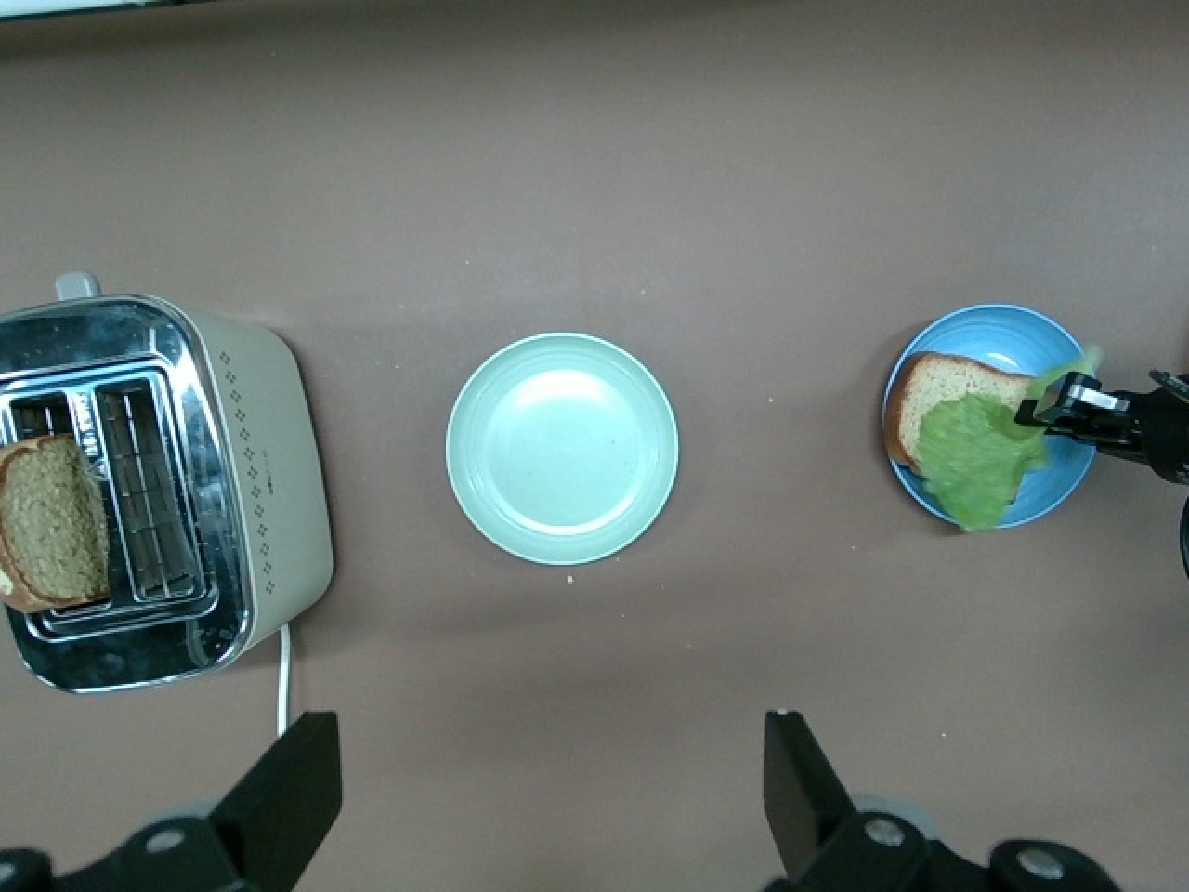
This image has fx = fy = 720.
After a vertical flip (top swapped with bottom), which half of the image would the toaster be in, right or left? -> Left
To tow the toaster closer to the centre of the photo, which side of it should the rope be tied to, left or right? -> Right
